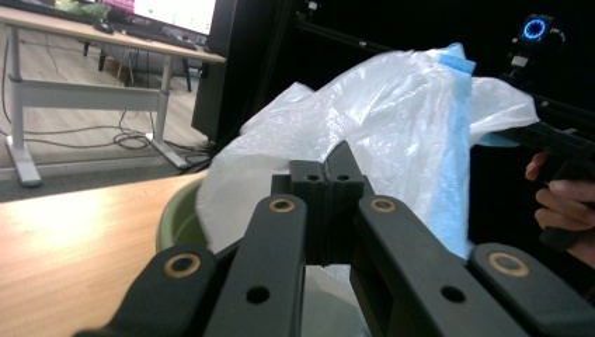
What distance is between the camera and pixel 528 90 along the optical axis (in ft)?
3.284

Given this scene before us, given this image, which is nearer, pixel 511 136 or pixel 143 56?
pixel 511 136

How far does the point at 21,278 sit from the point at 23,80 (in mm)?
1575

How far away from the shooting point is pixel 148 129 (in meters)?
2.303

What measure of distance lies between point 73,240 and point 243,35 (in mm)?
1464

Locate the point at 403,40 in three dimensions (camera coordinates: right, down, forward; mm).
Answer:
(427, -517, 1219)

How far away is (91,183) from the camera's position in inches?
61.35

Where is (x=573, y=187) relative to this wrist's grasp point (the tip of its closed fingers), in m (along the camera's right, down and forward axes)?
(0.236, 0.021, 0.156)

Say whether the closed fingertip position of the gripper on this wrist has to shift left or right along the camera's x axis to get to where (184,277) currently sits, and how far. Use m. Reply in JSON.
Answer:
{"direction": "left", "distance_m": 0.026}

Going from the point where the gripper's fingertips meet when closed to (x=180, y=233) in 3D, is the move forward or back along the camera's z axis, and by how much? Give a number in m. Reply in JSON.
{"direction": "forward", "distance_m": 0.123}

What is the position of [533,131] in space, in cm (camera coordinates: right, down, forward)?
(22.5, -3.5, 28.6)

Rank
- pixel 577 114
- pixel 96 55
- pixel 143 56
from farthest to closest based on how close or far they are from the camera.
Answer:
pixel 96 55
pixel 143 56
pixel 577 114

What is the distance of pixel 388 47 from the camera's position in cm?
126.0

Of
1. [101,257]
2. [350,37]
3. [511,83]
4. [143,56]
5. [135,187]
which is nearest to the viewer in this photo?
[101,257]

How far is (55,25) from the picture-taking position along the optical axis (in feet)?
3.896

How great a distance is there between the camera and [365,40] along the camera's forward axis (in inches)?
49.57

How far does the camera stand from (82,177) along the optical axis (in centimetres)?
156.8

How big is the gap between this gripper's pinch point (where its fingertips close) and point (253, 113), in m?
1.715

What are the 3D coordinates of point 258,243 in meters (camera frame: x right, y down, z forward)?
(-0.008, 0.015, 0.063)

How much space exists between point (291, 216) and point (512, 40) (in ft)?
4.096

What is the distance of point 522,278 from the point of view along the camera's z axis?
0.058 metres

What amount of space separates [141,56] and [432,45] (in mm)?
2754

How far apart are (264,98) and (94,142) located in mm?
1146

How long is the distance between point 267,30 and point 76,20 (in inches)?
34.83

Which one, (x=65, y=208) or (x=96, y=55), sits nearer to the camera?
(x=65, y=208)

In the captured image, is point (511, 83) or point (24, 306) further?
point (511, 83)

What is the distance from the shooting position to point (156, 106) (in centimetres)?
200.1
